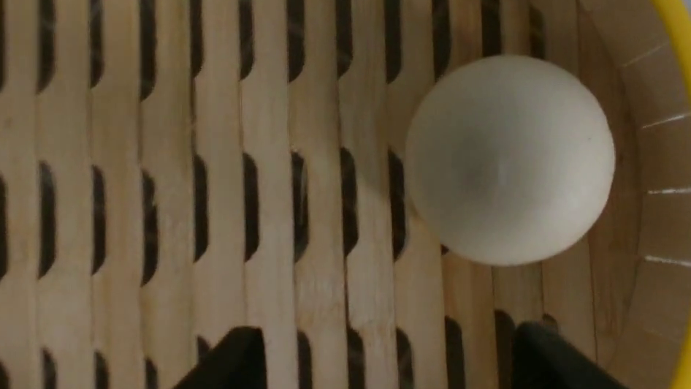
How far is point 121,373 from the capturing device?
18.7 cm

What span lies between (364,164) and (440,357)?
60mm

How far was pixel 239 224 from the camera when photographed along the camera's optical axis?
0.631 feet

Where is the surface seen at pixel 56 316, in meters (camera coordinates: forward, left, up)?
(0.188, 0.081, -0.034)

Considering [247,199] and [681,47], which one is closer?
[681,47]

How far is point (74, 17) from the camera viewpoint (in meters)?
0.193

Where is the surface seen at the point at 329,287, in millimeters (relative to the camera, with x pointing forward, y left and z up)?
(191, 5, -27)

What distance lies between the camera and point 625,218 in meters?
0.191

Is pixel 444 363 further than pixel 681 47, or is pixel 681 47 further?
pixel 444 363

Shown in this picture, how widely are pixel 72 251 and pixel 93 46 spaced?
6.0 centimetres

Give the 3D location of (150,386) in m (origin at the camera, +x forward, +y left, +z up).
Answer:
(0.189, 0.055, -0.054)

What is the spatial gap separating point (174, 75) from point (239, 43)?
0.83 inches

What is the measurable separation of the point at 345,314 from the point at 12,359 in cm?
9.3

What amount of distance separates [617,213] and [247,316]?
11.1 cm

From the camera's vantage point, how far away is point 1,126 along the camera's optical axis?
0.619 ft

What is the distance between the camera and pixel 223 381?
9.4cm

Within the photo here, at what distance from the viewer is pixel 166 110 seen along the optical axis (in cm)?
19.4

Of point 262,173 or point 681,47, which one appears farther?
point 262,173

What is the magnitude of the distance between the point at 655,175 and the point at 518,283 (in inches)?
1.92

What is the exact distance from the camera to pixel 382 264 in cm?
19.2

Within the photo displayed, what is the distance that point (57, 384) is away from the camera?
186 millimetres
